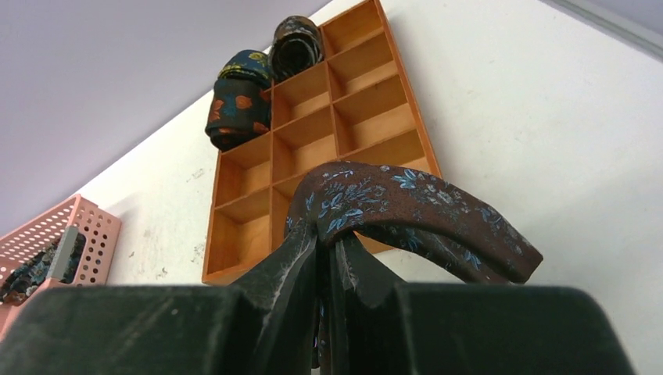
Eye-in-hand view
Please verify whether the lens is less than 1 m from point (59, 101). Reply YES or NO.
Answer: YES.
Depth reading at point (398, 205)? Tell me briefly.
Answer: Estimated at 0.120 m.
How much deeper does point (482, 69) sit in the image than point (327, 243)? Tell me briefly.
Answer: That's about 0.259 m.
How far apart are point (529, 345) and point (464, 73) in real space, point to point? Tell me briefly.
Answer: About 0.405 m.
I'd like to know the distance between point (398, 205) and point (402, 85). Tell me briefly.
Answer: Looks like 0.288 m.
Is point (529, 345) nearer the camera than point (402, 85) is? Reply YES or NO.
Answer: YES.
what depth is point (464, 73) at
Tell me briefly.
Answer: About 0.384 m from the camera.
